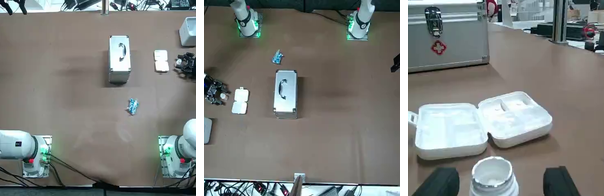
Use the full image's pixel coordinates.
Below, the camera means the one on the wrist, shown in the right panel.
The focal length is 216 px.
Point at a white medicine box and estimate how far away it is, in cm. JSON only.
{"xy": [480, 124], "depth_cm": 26.7}
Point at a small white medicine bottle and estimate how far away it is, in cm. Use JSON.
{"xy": [494, 195], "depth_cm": 12.9}
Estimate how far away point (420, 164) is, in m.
0.223
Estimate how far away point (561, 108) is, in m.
0.334
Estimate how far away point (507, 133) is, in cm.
24.2
